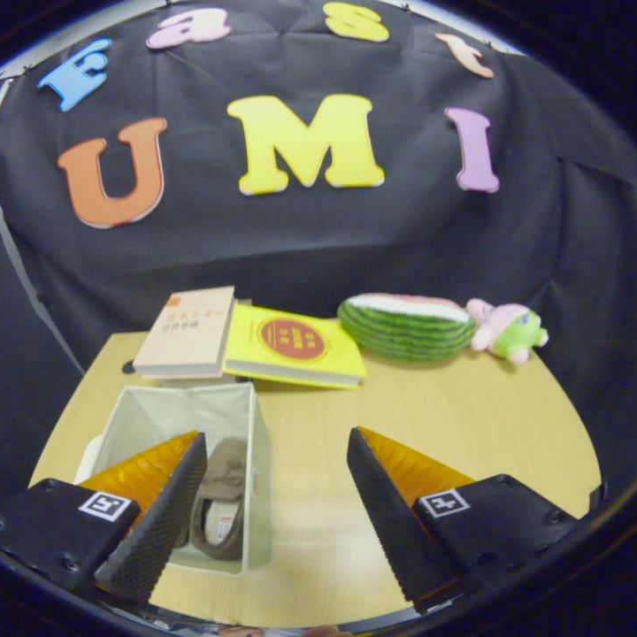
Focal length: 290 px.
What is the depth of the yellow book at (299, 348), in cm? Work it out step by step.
Physical size ~ 26.8 cm
Edge pixels: (227, 337), (361, 359)
Size in the image = sqrt((361 - 227)**2 + (359 - 337)**2) = 136 px
Depth = focal length * physical size / size in the image = 290 * 26.8 / 136 = 57.1 cm
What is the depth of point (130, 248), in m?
0.692
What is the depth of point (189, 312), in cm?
63.6
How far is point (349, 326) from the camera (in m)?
0.613
